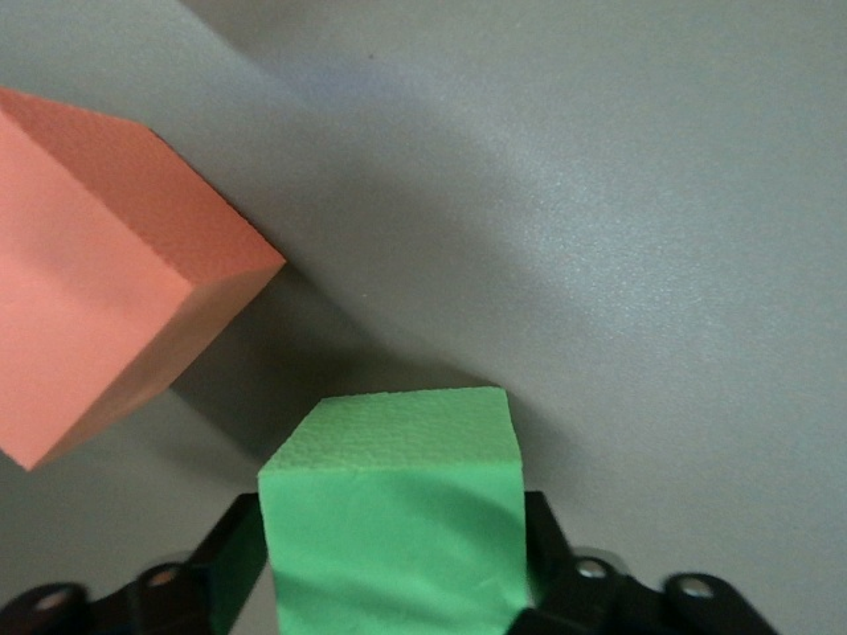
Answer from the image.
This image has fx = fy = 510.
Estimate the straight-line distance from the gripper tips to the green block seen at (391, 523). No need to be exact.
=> Distance is 5 centimetres.
